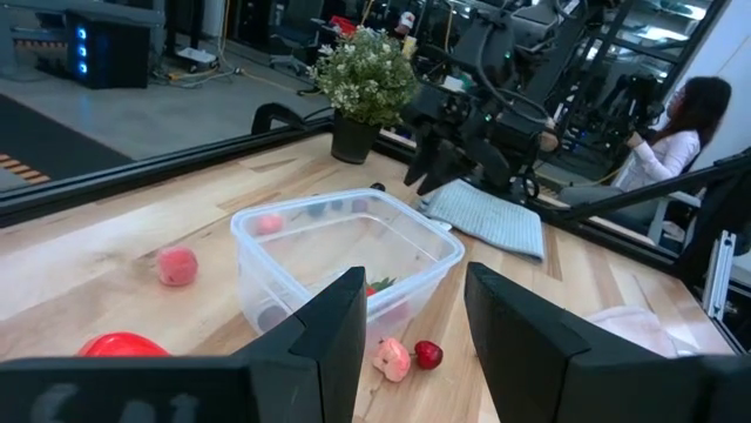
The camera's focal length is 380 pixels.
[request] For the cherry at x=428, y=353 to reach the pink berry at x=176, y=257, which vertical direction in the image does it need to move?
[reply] Up
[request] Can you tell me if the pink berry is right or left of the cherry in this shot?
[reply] Left
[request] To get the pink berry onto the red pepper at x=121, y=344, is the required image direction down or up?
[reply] Down
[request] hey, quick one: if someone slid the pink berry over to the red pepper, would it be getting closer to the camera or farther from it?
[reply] Closer
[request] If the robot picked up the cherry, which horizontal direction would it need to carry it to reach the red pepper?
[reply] Left
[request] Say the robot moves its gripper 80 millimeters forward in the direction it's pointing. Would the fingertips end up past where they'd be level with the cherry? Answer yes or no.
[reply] No
